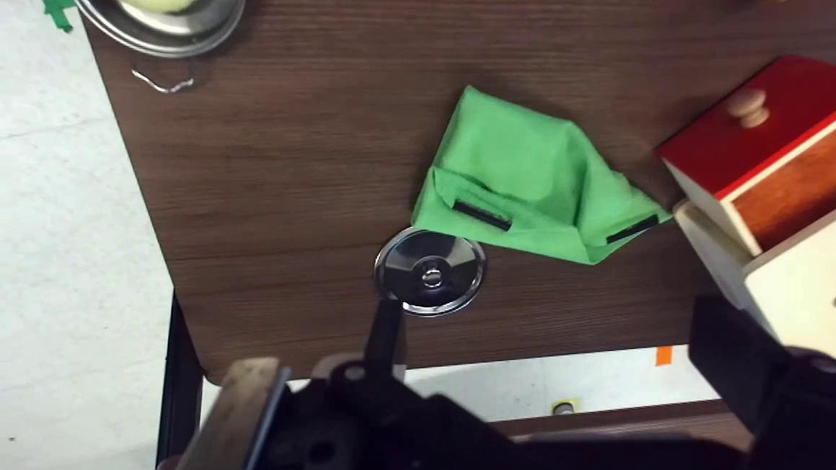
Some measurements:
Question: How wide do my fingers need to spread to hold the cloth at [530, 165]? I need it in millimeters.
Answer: 107 mm

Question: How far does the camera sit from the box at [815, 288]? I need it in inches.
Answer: 14.3 in

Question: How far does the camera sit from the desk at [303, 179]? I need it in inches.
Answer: 15.8 in

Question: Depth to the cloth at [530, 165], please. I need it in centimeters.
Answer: 39.6 cm

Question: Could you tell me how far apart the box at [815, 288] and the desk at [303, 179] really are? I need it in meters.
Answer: 0.374 m

